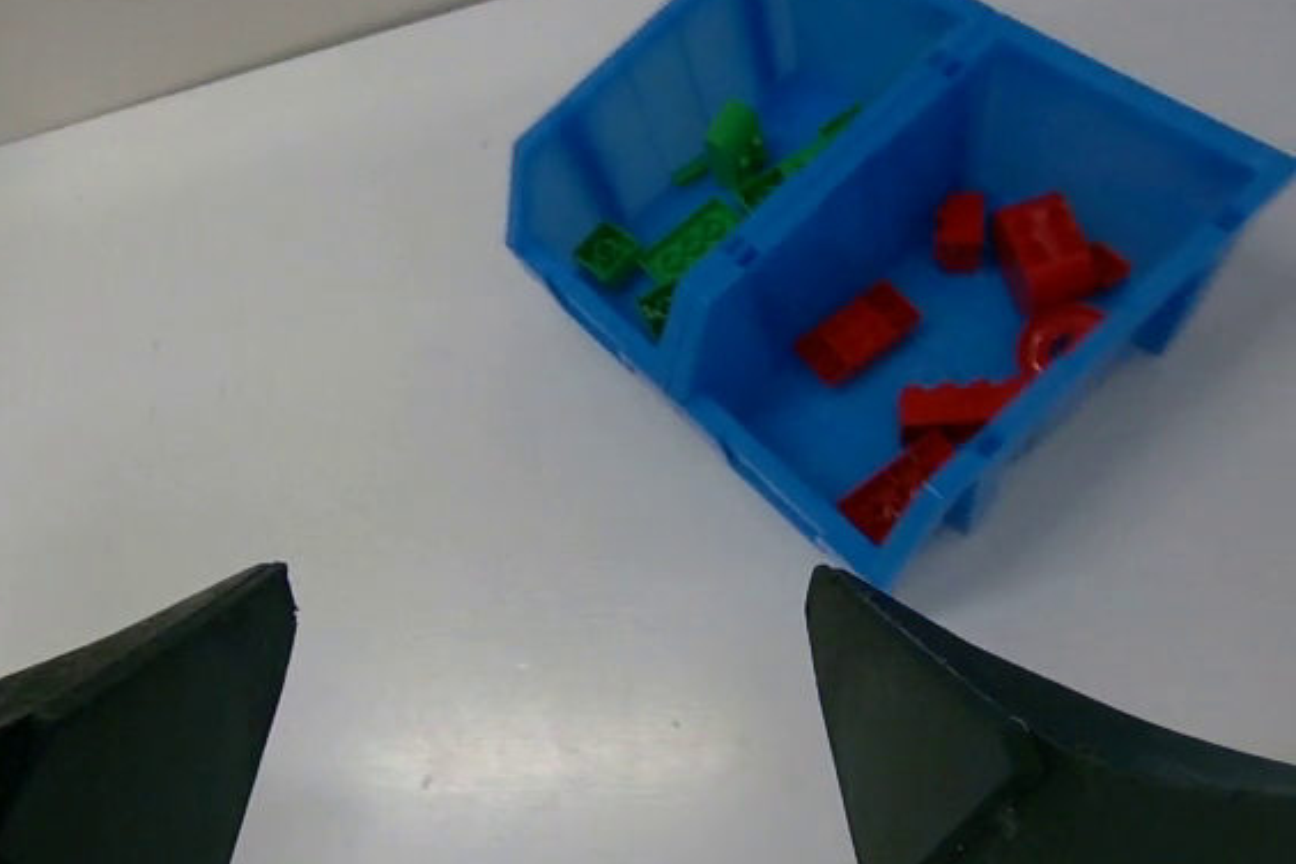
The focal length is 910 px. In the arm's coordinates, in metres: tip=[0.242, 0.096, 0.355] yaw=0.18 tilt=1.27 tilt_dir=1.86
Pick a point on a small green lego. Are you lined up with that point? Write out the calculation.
Small green lego: at (660, 256)
Spot straight below the gripper: (804, 751)
Gap right in the image ≈ -0.059 m
Gap up in the image ≈ 0.295 m
Image right, in the arm's axes = (cos(yaw), sin(yaw)) = (cos(0.18), sin(0.18)) = (0.984, 0.179)
Image up, in the arm's axes = (-sin(yaw), cos(yaw)) = (-0.179, 0.984)
Move = gap right * image right + gap up * image up = -0.059 * (0.984, 0.179) + 0.295 * (-0.179, 0.984) = (-0.111, 0.280) m
Target = tip + move = (0.242, 0.096) + (-0.111, 0.280) = (0.131, 0.376) m
Distance to move = sqrt((-0.111)^2 + 0.280^2) = 0.301 m
Lined up (within 0.02 m)? 0.301 >= 0.02, so no
